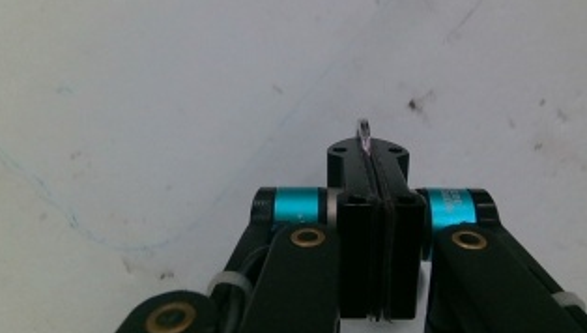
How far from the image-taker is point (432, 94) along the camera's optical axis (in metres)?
0.16

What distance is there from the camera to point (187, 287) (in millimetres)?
147

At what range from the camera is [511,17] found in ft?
0.56

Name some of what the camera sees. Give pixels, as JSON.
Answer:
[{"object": "small wire ring", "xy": [363, 130]}]

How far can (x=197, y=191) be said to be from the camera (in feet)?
0.53

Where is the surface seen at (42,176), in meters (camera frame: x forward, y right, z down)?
(0.172, -0.101, 0.004)

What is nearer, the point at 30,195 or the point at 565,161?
the point at 565,161

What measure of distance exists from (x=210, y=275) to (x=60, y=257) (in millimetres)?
58

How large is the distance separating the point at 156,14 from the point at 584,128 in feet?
0.64

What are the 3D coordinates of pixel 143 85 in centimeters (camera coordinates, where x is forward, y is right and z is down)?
(18.3, -6.6, -3.6)

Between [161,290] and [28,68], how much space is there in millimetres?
126

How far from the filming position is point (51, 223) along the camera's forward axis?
164mm

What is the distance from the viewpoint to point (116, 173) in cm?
16.8

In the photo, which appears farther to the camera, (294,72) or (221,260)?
(294,72)

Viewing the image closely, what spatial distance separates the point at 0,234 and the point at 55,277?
31 millimetres

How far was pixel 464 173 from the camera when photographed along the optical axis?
14.9 cm

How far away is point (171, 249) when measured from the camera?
0.15 m
